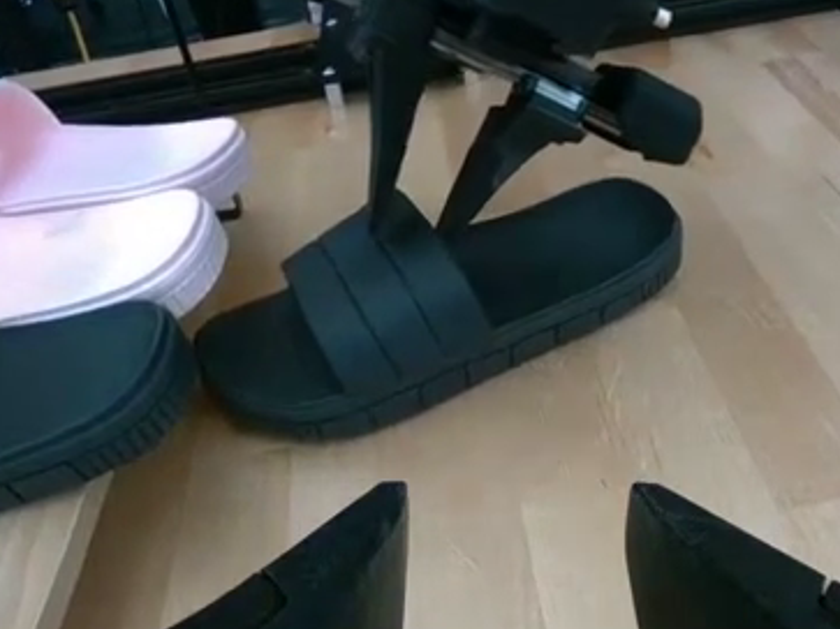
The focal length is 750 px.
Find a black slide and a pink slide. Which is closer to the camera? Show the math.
Black slide: at (408, 315), depth ≈ 31.2 cm
Pink slide: at (38, 165), depth ≈ 40.6 cm
Compare the depths: 31.2 < 40.6
Answer: black slide
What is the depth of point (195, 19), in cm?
84.9
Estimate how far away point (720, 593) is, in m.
0.075
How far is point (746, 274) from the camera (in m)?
0.379
